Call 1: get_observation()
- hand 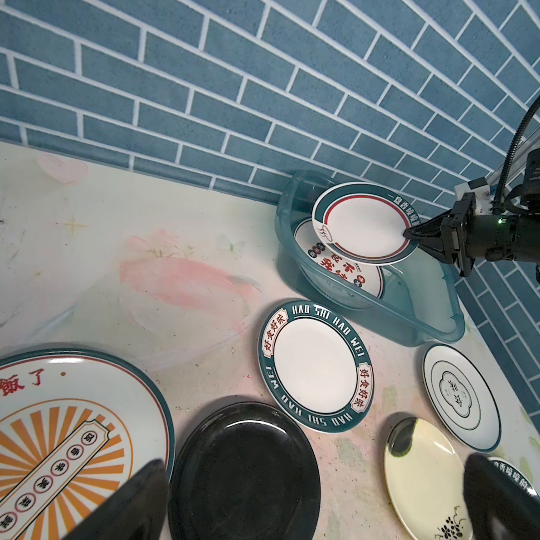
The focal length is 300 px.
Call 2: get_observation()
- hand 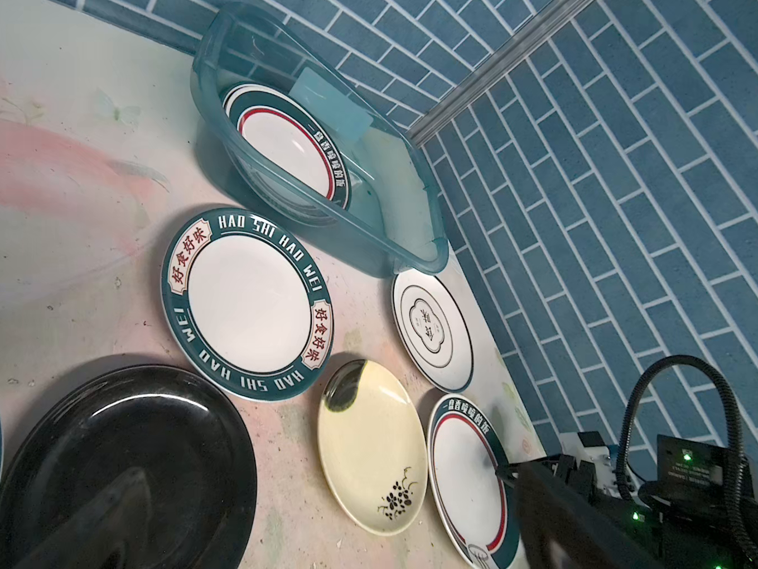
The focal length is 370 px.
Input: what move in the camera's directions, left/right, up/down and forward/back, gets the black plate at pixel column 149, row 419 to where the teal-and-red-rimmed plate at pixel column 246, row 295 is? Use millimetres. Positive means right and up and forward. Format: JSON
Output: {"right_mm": 41, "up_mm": 69, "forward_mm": 110}
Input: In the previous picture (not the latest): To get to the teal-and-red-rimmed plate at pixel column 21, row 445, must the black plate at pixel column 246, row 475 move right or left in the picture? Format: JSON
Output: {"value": "left"}
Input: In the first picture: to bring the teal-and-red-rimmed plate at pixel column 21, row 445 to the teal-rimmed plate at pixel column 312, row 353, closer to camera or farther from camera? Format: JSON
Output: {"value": "farther"}
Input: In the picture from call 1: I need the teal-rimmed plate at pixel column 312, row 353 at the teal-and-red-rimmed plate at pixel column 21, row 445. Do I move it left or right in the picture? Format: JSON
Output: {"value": "left"}
